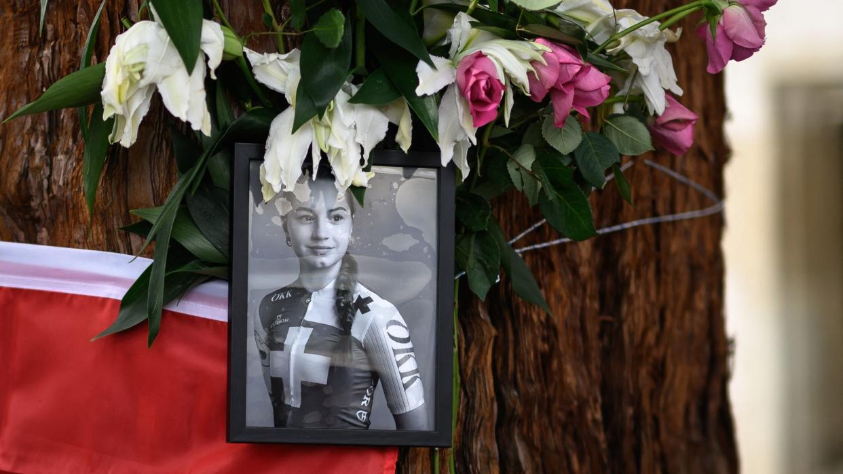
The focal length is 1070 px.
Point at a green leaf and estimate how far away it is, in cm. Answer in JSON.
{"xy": [226, 137], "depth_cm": 112.3}
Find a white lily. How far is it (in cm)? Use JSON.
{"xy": [455, 101], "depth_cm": 106.3}
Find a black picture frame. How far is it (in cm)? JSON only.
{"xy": [242, 314], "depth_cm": 113.2}
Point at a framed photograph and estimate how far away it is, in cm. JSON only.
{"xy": [344, 306], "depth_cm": 113.8}
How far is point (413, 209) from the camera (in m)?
1.14
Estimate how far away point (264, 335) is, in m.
1.14
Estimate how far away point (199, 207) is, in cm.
116.2
